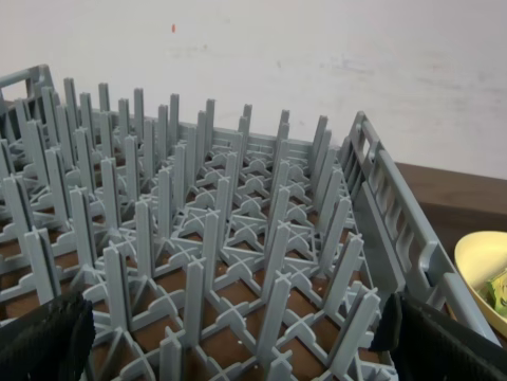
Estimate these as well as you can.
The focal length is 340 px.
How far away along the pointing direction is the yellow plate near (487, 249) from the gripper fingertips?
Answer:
Roughly 24.9 centimetres ahead of the tips.
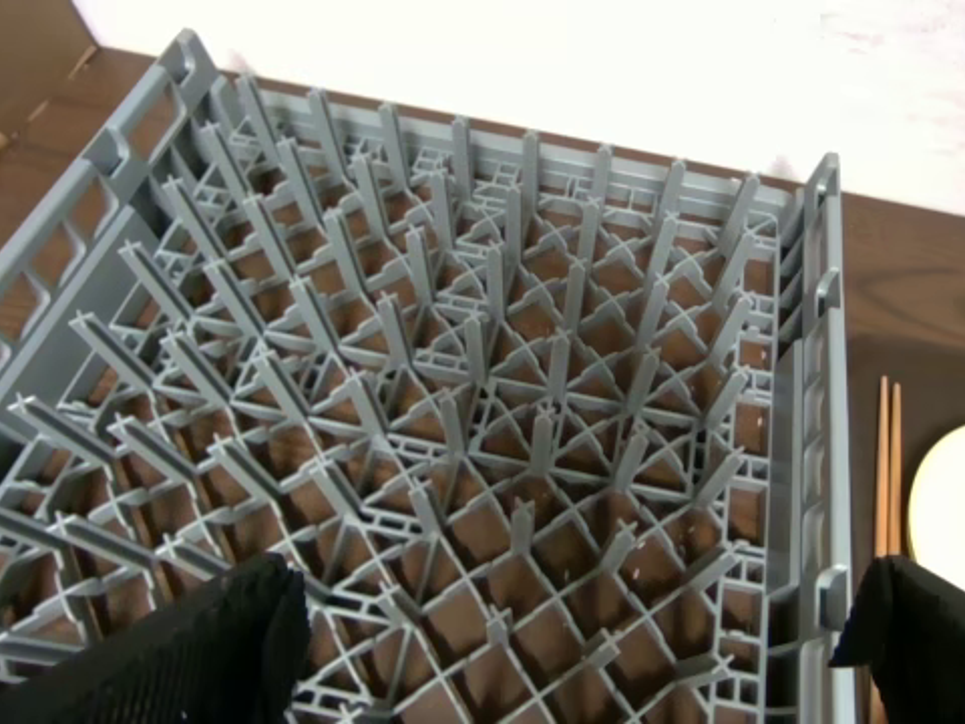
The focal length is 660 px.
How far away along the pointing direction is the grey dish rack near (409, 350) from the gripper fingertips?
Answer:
Roughly 33.2 centimetres ahead of the tips.
